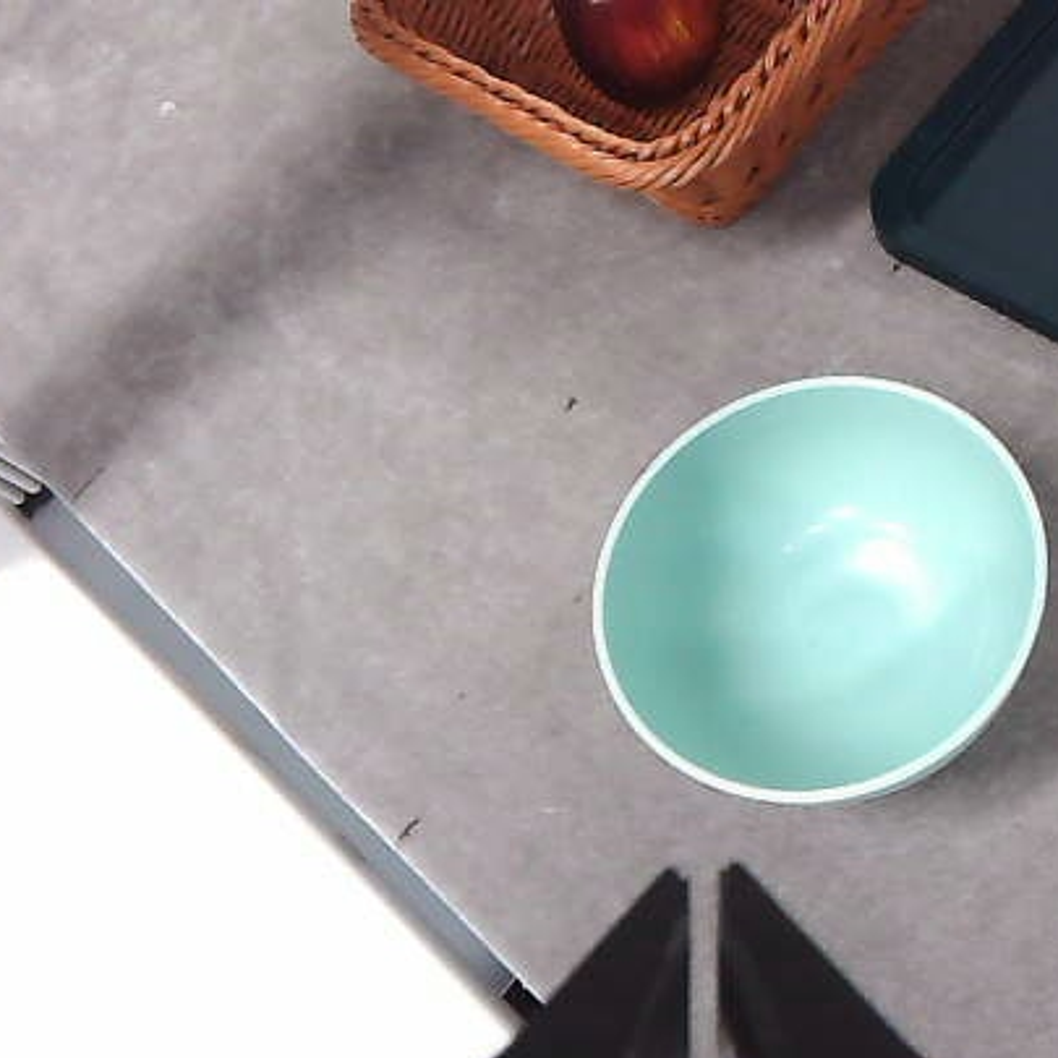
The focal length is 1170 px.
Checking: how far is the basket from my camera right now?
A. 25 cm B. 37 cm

B

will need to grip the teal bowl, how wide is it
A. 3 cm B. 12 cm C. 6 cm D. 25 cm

B

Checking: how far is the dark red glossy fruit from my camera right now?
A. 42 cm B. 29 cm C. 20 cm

A

